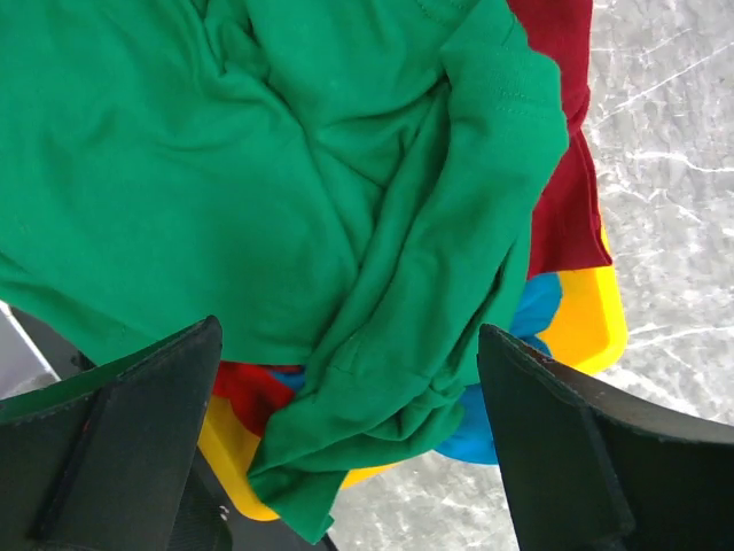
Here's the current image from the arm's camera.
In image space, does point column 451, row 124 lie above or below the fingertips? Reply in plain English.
In the image, point column 451, row 124 is above the fingertips.

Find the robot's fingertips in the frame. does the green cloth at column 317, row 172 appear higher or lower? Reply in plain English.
The green cloth at column 317, row 172 is higher in the frame.

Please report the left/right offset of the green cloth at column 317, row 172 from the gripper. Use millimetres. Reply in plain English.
Laterally, the green cloth at column 317, row 172 lies away from the gripper tips by 15 millimetres left.

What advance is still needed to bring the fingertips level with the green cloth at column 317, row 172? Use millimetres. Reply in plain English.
The green cloth at column 317, row 172 lies ahead of the gripper tips, along the gripper axis, by 72 millimetres.

